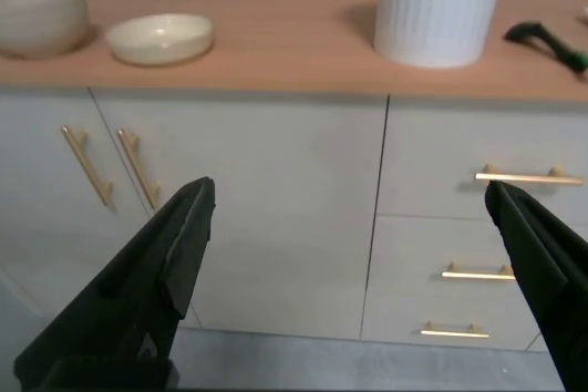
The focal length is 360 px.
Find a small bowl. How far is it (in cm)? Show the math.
Position in the image: (158, 45)
Opposite edges: (106, 39), (212, 39)
Apparent size = 212 - 106 = 106 px
Real size: about 12.0 cm
Distance from the camera = focal length * real size / apparent size = 360 * 12.0 / 106 = 40.8 cm
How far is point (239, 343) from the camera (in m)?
0.918
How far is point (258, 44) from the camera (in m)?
0.449
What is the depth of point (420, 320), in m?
0.747
